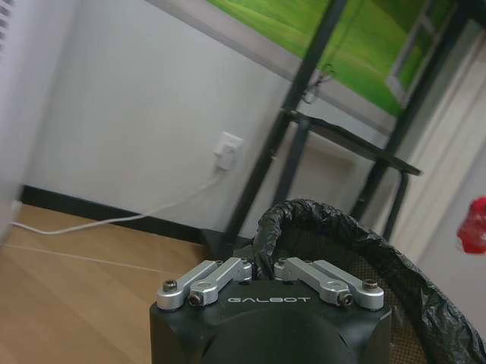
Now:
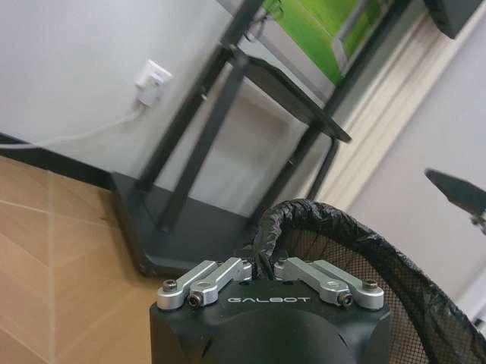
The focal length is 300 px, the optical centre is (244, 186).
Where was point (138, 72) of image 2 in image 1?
[216, 143]
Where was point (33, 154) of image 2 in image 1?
[143, 222]
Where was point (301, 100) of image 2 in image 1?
[364, 146]
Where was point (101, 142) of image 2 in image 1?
[191, 205]
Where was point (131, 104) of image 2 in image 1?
[212, 170]
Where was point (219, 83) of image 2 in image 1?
[285, 139]
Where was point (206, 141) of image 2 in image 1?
[282, 197]
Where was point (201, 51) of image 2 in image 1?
[266, 116]
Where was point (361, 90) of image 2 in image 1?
[424, 119]
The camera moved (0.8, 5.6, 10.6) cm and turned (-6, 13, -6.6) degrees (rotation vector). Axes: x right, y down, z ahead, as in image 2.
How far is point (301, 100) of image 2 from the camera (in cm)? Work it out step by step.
Same point in image 1: (364, 146)
Lens distortion: small
Corrected for the turn = (364, 146) rotated by (6, -13, 6.6) degrees = (297, 127)
Shift in y = 127 - 100 = 27 px
Pixels from centre = 127 - 186 = -59 px
Depth = (focal length × move down - pixels from centre × move ahead) / shift = (300 × 5.6 - (-59) × 10.6) / 27 = (1680 - (-625.4)) / 27 = 2305.4 / 27 = 85.4 cm
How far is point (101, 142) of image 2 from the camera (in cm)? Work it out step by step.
Same point in image 1: (191, 205)
Lens distortion: small
Corrected for the turn = (191, 205) rotated by (6, -13, 6.6) degrees = (116, 163)
Shift in y = 163 - 142 = 21 px
Pixels from centre = 163 - 186 = -23 px
Depth = (focal length × move down - pixels from centre × move ahead) / shift = (300 × 5.6 - (-23) × 10.6) / 21 = (1680 - (-243.8)) / 21 = 1923.8 / 21 = 91.6 cm
